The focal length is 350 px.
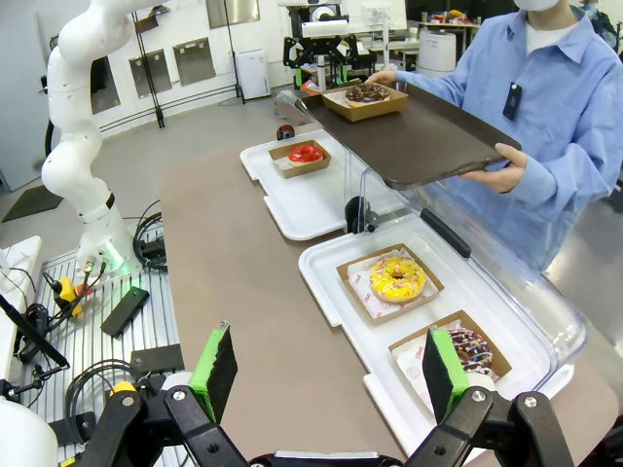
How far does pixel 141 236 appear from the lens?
3.212 feet

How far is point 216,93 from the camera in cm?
419.9

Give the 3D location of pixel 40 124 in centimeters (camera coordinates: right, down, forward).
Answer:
(-318.0, -136.5, 310.1)

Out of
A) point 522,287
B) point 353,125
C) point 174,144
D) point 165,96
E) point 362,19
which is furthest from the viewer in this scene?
point 165,96

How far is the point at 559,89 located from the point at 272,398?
2.308ft

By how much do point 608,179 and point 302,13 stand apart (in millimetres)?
615

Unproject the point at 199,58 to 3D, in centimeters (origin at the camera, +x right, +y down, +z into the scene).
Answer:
(-139.8, -225.4, 382.8)

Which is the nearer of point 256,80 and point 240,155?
point 240,155

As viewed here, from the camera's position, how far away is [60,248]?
7.311 ft

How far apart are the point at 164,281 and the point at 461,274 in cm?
71.4

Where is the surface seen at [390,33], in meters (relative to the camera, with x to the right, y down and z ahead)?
(0.857, -2.243, 3.306)

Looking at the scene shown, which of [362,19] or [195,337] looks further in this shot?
[362,19]

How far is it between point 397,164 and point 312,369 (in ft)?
1.087

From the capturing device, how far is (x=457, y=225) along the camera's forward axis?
17.02 inches

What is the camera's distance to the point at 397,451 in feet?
1.304

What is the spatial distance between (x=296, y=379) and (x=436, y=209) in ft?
1.037

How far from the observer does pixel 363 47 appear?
2.920 metres

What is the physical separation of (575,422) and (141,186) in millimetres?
3146

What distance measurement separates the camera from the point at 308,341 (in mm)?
545

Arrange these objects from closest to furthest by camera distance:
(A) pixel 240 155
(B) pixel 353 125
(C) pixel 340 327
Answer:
(C) pixel 340 327 → (B) pixel 353 125 → (A) pixel 240 155

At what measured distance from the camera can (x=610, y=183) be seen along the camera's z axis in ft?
1.487

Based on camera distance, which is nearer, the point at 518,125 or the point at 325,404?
the point at 325,404

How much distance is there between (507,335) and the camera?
0.501m
